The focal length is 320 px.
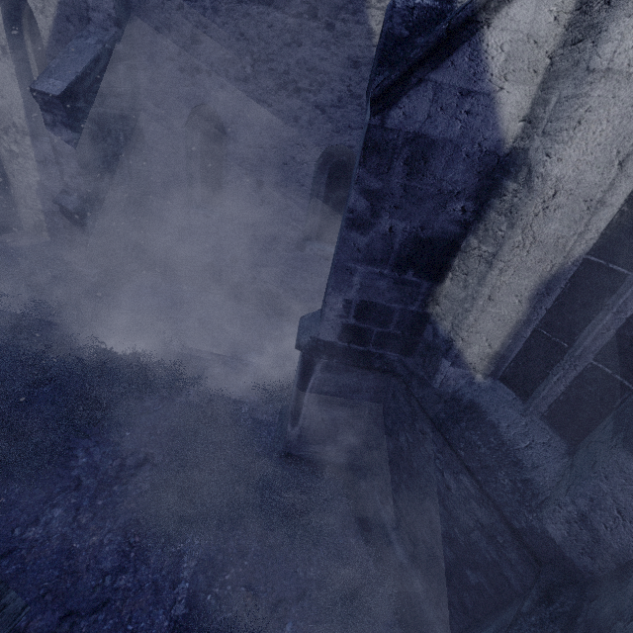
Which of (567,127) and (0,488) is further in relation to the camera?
(0,488)

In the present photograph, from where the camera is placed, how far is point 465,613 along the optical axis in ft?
9.86

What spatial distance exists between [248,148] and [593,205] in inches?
228

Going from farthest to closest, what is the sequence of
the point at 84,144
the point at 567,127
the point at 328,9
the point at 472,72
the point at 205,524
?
the point at 84,144 > the point at 328,9 > the point at 205,524 > the point at 472,72 > the point at 567,127

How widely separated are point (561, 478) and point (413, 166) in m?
2.68

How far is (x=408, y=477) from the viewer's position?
12.1ft

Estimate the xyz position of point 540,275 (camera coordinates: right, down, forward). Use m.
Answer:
(1.78, -0.33, 2.52)

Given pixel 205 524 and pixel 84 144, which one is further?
pixel 84 144

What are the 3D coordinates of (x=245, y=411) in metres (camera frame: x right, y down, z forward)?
(-1.17, 1.58, 5.25)

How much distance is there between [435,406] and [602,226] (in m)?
2.02

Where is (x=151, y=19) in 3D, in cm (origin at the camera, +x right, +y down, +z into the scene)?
(-298, -538, 573)

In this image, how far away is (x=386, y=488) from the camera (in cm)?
422

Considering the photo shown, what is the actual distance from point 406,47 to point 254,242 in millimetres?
5387

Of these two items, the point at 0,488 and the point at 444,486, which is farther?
the point at 0,488

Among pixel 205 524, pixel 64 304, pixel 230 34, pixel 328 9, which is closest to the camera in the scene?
pixel 205 524

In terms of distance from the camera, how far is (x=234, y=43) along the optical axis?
17.9 ft

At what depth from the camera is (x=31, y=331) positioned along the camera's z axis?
6000 mm

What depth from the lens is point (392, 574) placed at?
151 inches

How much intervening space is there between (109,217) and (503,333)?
7.75 metres

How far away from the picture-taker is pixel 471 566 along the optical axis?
289 centimetres

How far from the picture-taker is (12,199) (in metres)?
8.73

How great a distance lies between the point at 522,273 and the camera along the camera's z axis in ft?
8.30

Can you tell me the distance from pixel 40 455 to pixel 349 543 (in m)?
4.29
